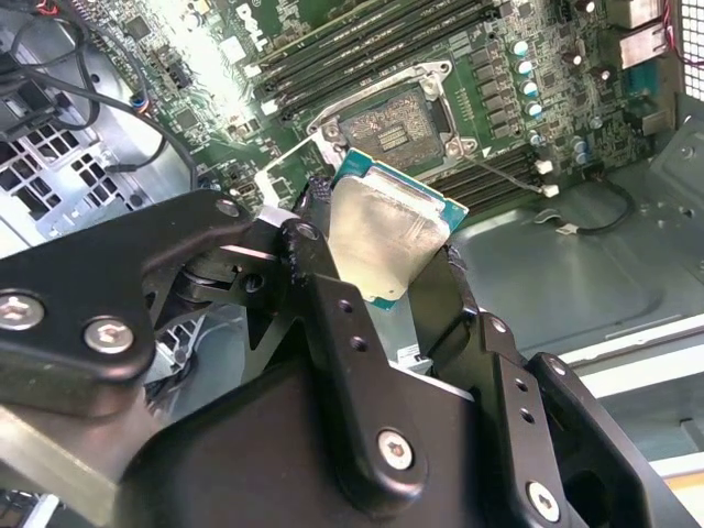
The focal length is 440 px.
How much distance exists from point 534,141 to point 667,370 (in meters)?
0.160

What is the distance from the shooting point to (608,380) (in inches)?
8.60

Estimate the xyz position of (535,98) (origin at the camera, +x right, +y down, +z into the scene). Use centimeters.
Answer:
(12.1, -10.7, 28.4)

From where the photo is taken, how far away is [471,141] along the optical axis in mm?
300

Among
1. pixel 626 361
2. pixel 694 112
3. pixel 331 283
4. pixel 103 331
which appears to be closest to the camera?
pixel 103 331

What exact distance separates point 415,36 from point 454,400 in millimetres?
242

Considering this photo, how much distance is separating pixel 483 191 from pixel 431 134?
61mm

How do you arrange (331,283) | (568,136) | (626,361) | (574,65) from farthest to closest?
(568,136) > (574,65) > (626,361) > (331,283)

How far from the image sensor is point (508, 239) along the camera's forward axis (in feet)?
1.039

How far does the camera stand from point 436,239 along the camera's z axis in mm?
146

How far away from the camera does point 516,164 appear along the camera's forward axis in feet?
1.008

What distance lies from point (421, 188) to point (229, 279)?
0.069 meters

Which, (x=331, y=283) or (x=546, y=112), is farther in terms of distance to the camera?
(x=546, y=112)

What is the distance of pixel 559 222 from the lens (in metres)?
0.303

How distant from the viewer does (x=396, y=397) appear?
7.1 cm

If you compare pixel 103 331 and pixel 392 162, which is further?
pixel 392 162

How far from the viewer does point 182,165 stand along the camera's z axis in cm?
33.0

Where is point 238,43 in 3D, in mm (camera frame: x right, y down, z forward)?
(-69, -135, 268)

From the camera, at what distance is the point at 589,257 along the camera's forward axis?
0.269 metres

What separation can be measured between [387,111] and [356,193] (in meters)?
0.172

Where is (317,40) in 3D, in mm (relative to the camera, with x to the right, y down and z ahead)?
(-20, -134, 263)

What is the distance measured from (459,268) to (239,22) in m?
0.215

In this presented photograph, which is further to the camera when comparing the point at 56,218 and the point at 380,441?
the point at 56,218
